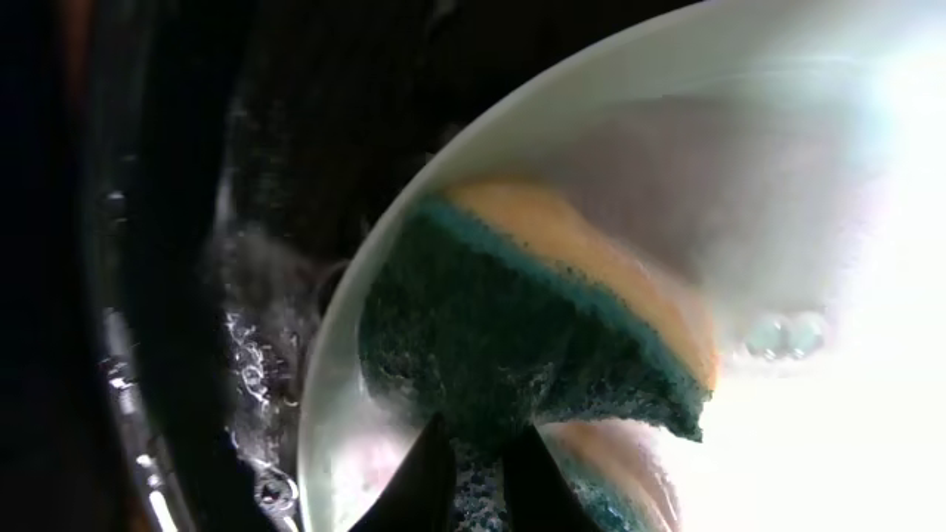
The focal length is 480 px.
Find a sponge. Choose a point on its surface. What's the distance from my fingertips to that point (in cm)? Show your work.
Where the fingertips would meet: pixel (471, 436), depth ≈ 9.5 cm
Sponge: pixel (526, 330), depth ≈ 8.8 cm
Ahead = object depth - fingertip depth = 8.8 - 9.5 = -0.7 cm
Right of the fingertips ≈ 1.0 cm
Down from the fingertips ≈ -2.2 cm
Straight-line distance = √(ahead² + right² + down²) = √((-0.7)² + 1.0² + (-2.2)²) = 2.5 cm
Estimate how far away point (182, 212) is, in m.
0.09
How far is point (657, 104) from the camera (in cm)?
8.7
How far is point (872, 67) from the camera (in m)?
0.08
